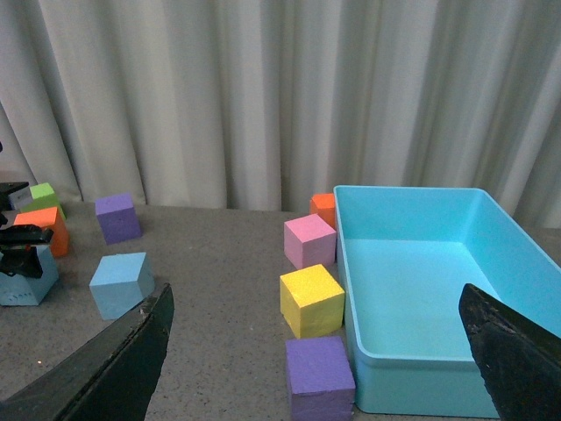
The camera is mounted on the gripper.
- Check which of the spot at pixel (x=284, y=387) and the spot at pixel (x=306, y=17) is farther from the camera.
- The spot at pixel (x=306, y=17).
- Does the spot at pixel (x=155, y=106) lie farther from the camera than the spot at pixel (x=70, y=17)?
- Yes.
- Let me know the depth of the spot at pixel (x=226, y=106). Report lengths in cm.
- 63.6 centimetres.
- Kindly provide the distance between the spot at pixel (x=70, y=17) and the spot at pixel (x=283, y=30). Report lengths in cm.
- 33.1 centimetres.
- Is the spot at pixel (x=373, y=168) nearer to the camera than the spot at pixel (x=283, y=30), or the other way round?
- The spot at pixel (x=283, y=30).
